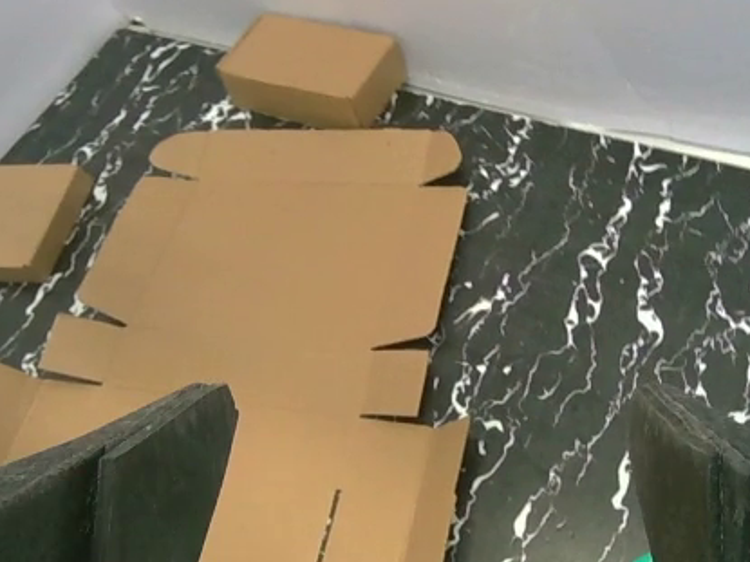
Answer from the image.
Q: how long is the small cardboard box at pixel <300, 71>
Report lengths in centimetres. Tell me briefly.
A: Somewhere around 19.5 cm.
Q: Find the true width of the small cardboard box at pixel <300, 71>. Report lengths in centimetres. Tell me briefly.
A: About 10.9 cm, judging by the image.
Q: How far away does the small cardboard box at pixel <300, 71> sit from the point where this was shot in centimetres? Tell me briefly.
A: Its depth is about 73.6 cm.
